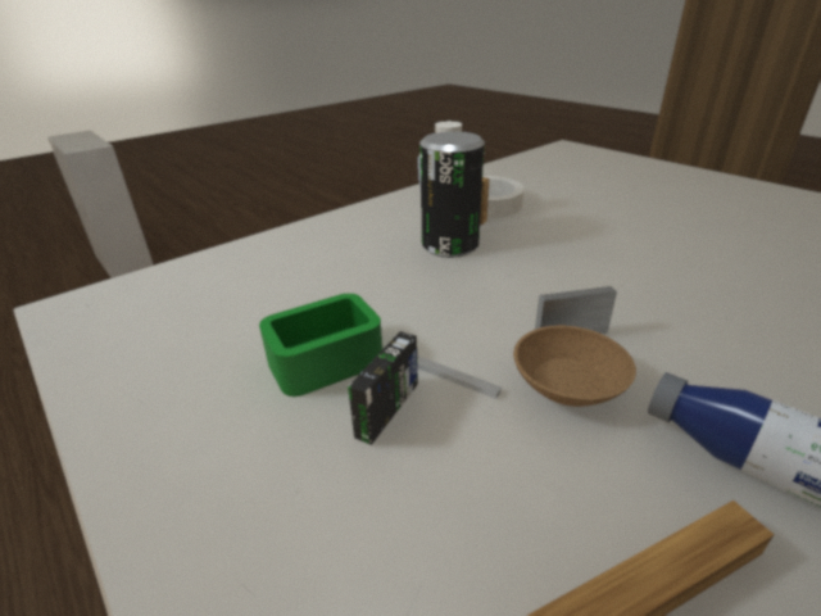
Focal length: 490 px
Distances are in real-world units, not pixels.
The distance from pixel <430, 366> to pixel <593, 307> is 5.6 inches.
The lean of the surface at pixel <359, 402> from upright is 0 deg.
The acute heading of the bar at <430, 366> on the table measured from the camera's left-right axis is 33 deg.
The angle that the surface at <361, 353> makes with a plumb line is 0 deg.
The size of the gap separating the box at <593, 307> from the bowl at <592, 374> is 0.5 inches.
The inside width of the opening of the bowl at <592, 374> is 3.1 inches.
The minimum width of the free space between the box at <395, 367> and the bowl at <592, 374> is 2.7 inches.
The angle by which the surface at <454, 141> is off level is 2 deg.
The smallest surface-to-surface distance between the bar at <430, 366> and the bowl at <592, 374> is 0.7 inches.
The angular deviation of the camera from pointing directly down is 57 deg.
